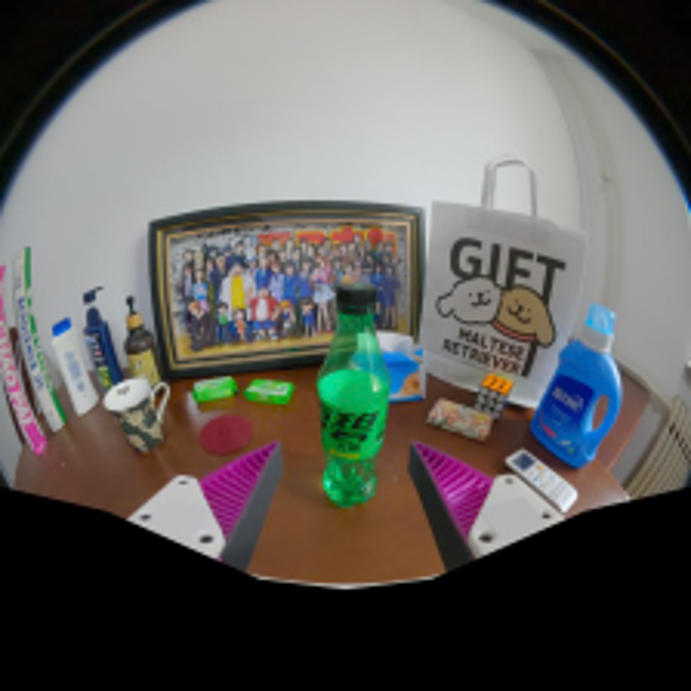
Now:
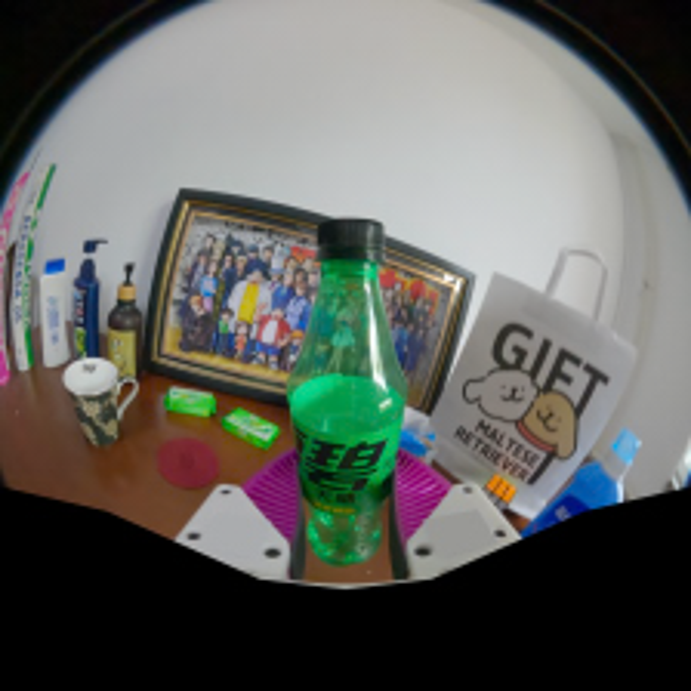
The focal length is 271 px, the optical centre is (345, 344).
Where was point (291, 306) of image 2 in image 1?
[273, 283]
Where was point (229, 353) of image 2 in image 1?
[234, 338]
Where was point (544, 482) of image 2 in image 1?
[537, 371]
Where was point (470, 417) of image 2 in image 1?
[451, 329]
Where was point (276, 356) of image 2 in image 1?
[273, 328]
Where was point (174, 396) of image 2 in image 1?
[199, 389]
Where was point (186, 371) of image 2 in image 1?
[203, 367]
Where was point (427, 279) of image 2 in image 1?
[381, 225]
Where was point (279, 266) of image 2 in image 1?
[252, 255]
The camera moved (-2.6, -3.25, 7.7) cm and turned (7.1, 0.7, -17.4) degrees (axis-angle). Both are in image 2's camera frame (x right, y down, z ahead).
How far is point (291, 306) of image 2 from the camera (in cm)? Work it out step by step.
Same point in image 1: (273, 283)
Lens distortion: small
Without the rotation = (273, 283) rotated by (-7.1, -0.7, 17.4) degrees = (287, 298)
Shift in y = 298 - 306 = -8 px, too small to triangulate
Depth by eye ≈ 46.8 cm
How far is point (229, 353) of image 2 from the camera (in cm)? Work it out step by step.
Same point in image 1: (234, 338)
Lens distortion: too large to triangulate
Depth by eye ≈ 46.0 cm
